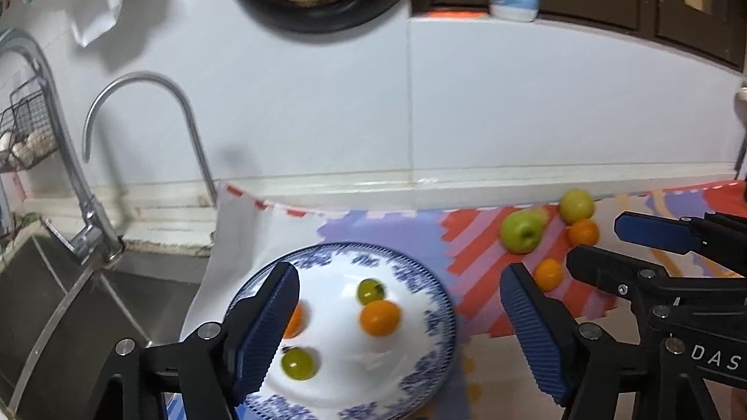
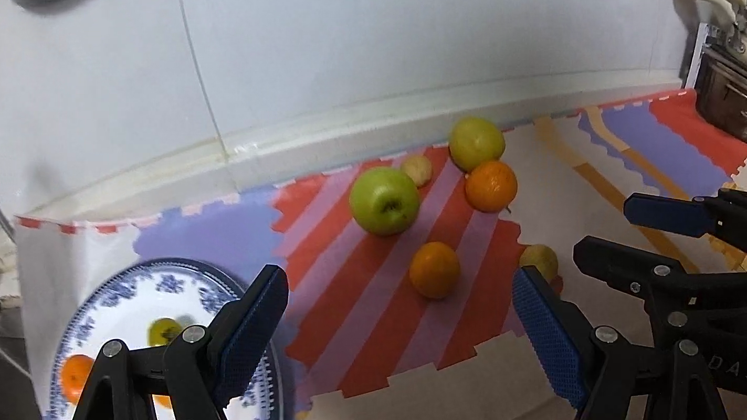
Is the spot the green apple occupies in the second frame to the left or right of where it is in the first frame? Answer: left
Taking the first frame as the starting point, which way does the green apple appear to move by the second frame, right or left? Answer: left
